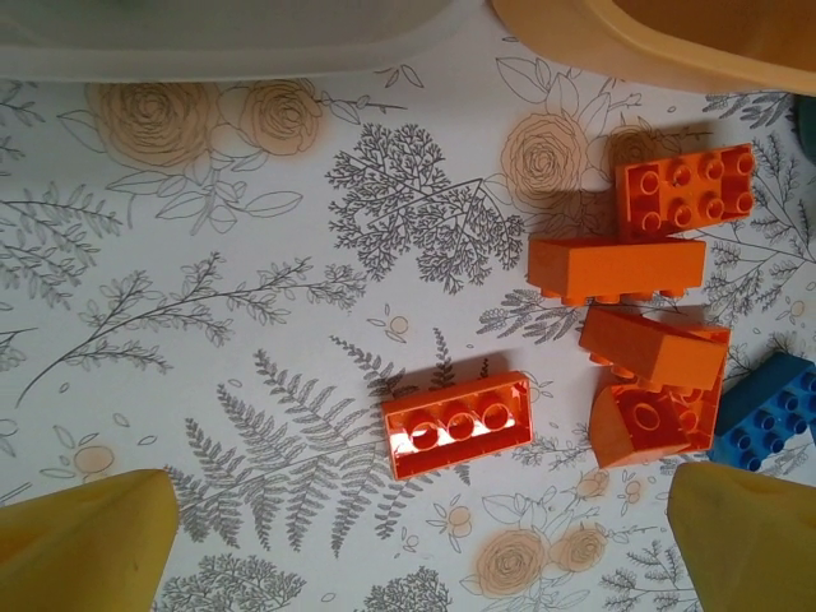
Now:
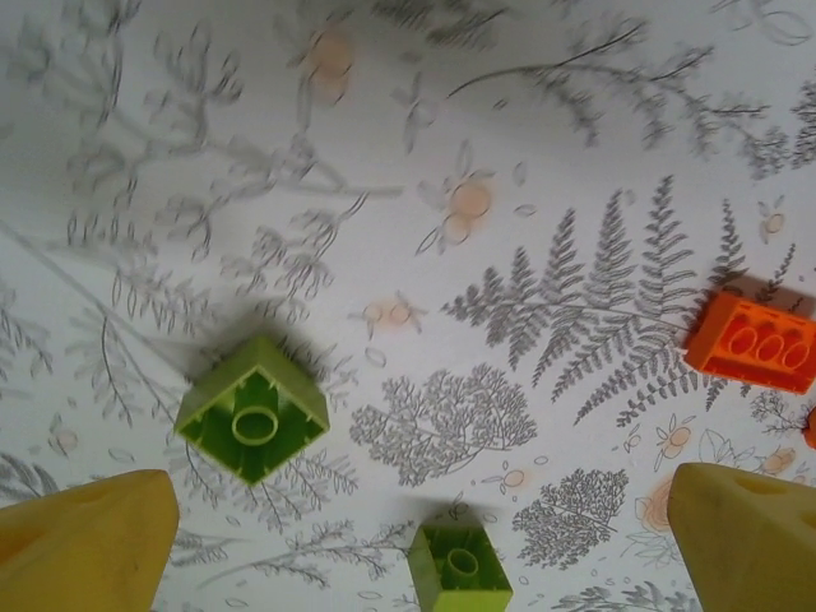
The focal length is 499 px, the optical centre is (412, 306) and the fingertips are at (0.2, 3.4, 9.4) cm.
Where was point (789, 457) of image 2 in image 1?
[602, 474]
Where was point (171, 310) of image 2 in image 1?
out of view
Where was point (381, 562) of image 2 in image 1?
out of view
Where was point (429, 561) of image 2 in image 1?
out of view
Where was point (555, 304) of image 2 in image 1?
[233, 486]
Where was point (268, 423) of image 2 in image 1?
out of view
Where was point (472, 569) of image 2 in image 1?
out of view
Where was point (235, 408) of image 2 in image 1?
out of view
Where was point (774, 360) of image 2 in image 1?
[477, 431]
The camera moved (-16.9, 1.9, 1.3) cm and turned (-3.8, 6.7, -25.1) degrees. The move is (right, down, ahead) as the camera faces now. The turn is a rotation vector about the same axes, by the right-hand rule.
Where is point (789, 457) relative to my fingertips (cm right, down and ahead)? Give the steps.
Same point in image 1: (602, 474)
Lens distortion: small
With the camera's turn undone = (602, 474) rotated by (3.8, -6.7, 25.1) degrees = (459, 484)
Shift in x = 459 - 789 = -330 px
Pixels from centre = 459 - 412 = 47 px
Depth = (focal length * move right - pixels from centre * move ahead) / shift = (499 * (-16.9) - 47 * 1.3) / (-330) = (-8433.1 - 61.1) / (-330) = -8494.2 / (-330) = 25.7 cm
Right of the camera: about 19.7 cm
Down from the camera: about 7.9 cm
Offset = (right, down, depth) - fingertips = (19.7, 7.9, 25.7) - (0.2, 3.4, 9.4) = (19.5, 4.5, 16.3) cm
Between the fingers? no
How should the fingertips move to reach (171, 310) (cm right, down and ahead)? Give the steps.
Same point in image 1: out of view, so can't triangulate
Estimated depth: about 14.8 cm
Right of the camera = (x - centre x) * depth / focal length = (171 - 412) * 14.8 / 499 = -7.1 cm
Down from the camera = (y - centre y) * depth / focal length = (310 - 306) * 14.8 / 499 = 0.1 cm
Offset = (right, down, depth) - fingertips = (-7.1, 0.1, 14.8) - (0.2, 3.4, 9.4) = (-7.3, -3.3, 5.4) cm
Between the fingers? no
